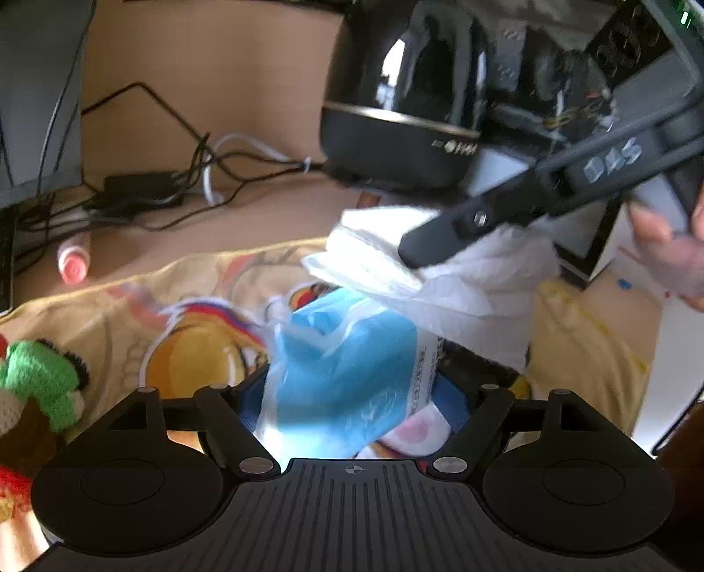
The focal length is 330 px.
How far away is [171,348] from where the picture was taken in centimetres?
19.9

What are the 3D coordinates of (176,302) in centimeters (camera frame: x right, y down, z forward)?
(-14.0, 1.0, 23.7)

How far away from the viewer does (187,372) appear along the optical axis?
0.611 feet

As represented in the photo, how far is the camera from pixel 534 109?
0.397 meters

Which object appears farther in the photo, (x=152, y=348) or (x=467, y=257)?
(x=152, y=348)

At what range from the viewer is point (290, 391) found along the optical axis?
9.7cm

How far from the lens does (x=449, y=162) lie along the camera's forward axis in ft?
1.097

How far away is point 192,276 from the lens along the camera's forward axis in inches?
10.50

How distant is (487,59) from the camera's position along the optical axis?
1.003 ft

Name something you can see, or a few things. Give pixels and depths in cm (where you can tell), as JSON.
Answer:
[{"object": "yellow cartoon cloth", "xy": [198, 352], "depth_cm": 20.2}, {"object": "tissue", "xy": [475, 282]}, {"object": "pink-capped tube", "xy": [73, 264], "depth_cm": 21.7}, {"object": "crochet toy", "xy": [39, 383]}, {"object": "black rounded appliance", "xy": [395, 110], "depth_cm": 30.5}]

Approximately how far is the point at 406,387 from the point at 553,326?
0.250m

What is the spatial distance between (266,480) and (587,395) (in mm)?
268

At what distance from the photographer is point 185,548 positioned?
1.35 inches

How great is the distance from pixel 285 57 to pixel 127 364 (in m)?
0.445

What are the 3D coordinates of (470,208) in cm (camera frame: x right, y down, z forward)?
(4.7, -3.3, 12.4)

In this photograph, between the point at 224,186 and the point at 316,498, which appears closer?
the point at 316,498

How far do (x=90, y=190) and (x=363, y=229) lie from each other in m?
0.391

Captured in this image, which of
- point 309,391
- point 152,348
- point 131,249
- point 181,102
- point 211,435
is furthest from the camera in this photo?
point 181,102
